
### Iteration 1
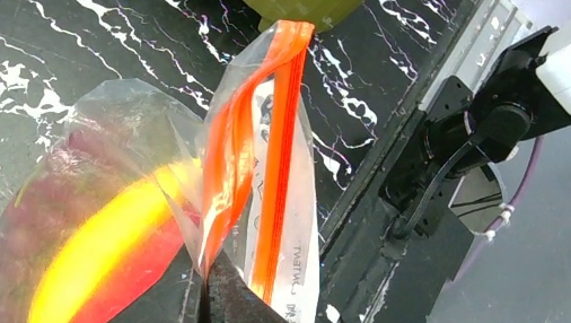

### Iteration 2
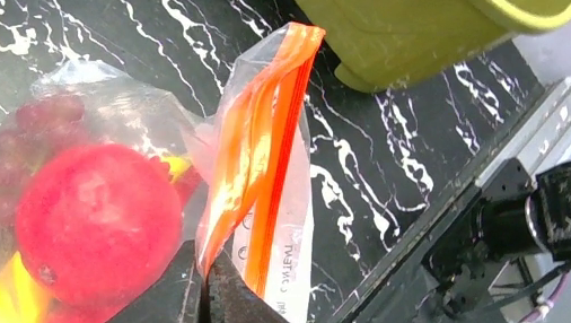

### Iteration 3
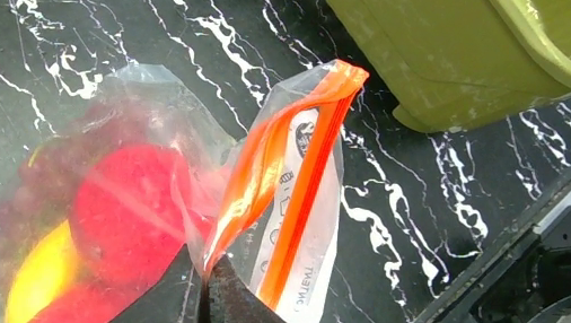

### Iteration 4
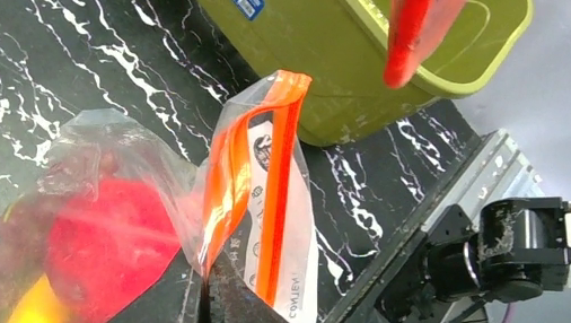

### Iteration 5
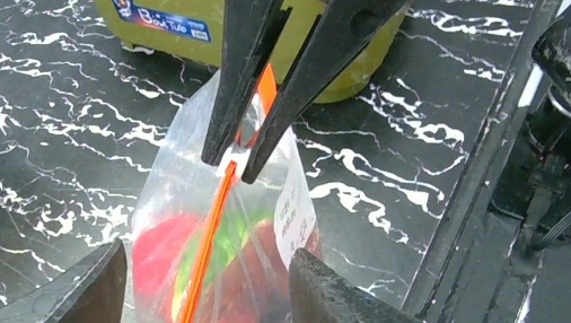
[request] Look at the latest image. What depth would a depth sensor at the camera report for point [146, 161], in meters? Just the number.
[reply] 0.500
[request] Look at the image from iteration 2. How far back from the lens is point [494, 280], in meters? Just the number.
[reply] 0.520
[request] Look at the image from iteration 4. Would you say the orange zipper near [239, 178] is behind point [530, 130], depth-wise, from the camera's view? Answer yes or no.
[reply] no
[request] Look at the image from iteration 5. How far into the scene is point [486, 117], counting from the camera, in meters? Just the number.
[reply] 0.512
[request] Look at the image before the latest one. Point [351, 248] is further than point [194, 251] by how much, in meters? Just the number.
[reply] 0.399
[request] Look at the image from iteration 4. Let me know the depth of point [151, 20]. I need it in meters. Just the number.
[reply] 0.477
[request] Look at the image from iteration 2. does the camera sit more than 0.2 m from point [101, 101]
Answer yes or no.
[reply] yes
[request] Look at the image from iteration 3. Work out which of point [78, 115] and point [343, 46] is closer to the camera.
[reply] point [78, 115]
